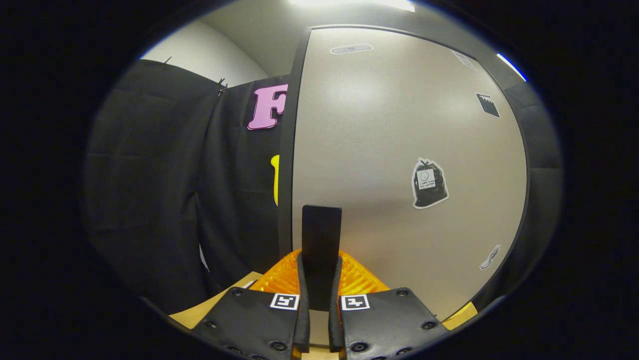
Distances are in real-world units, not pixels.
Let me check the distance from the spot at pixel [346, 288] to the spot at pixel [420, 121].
In the real scene, the spot at pixel [346, 288] and the spot at pixel [420, 121] are separated by 17.7 cm, point to point.
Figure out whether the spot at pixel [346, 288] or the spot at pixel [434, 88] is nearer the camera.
Of the spot at pixel [434, 88] and the spot at pixel [346, 288], the one in front from the camera's view is the spot at pixel [346, 288].
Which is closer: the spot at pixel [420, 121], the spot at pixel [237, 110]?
Comparing how far the spot at pixel [420, 121] and the spot at pixel [237, 110] are from the camera, the nearer is the spot at pixel [420, 121].
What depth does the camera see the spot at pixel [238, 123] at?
The spot at pixel [238, 123] appears at a camera distance of 78.9 cm.
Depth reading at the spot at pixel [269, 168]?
From the viewpoint of this photo, the spot at pixel [269, 168] is 76.1 cm away.
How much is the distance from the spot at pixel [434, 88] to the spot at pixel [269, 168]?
The direct distance between the spot at pixel [434, 88] and the spot at pixel [269, 168] works out to 75.0 cm.
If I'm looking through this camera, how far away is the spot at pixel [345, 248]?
Looking through the camera, the spot at pixel [345, 248] is about 14.6 cm away.
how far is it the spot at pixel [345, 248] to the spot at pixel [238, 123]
In the real scene, the spot at pixel [345, 248] and the spot at pixel [238, 123] are separated by 94.5 cm, point to point.
